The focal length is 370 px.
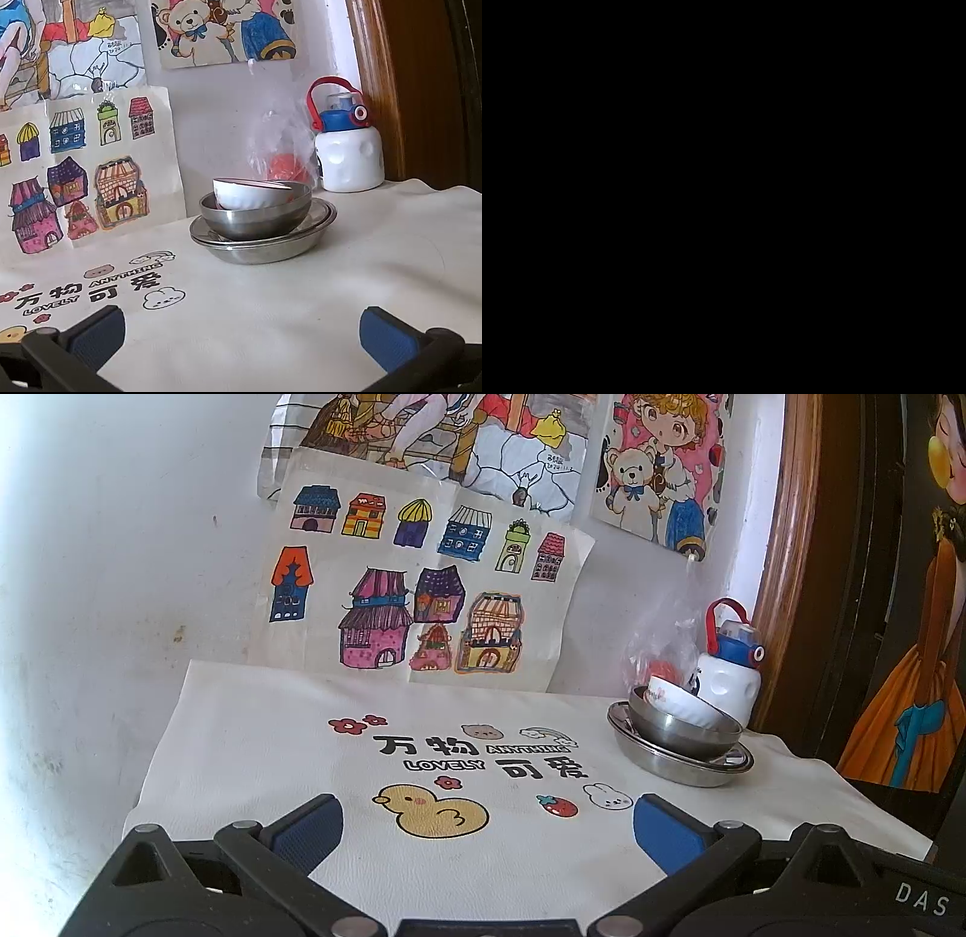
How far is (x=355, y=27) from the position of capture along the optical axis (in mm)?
591

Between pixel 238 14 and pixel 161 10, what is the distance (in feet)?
0.446

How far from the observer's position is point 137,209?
562mm

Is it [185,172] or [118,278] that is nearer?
[118,278]

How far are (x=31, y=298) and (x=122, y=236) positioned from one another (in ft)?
0.637

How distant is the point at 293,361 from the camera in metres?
0.216

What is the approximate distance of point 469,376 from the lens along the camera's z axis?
6.9cm

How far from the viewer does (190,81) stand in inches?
22.56

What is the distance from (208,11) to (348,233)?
428 millimetres

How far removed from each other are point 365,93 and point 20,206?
0.605 meters

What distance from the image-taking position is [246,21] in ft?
1.954

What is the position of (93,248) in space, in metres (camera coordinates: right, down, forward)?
(-0.221, 0.075, 0.515)

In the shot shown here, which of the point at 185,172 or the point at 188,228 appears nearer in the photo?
the point at 188,228

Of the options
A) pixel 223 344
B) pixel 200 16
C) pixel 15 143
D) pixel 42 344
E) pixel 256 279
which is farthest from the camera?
pixel 200 16

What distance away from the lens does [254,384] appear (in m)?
0.202

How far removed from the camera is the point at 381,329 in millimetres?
104

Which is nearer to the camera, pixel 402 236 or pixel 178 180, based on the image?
pixel 402 236

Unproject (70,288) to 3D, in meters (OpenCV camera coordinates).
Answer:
(-0.196, 0.104, 0.382)

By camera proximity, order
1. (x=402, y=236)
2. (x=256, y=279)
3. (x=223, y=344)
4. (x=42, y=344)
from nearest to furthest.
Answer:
(x=42, y=344)
(x=223, y=344)
(x=256, y=279)
(x=402, y=236)

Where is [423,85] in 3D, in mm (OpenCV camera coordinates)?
(328, -205, 589)

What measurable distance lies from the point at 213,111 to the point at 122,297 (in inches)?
14.06

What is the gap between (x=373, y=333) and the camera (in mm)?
109

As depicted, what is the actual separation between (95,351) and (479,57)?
0.822 meters
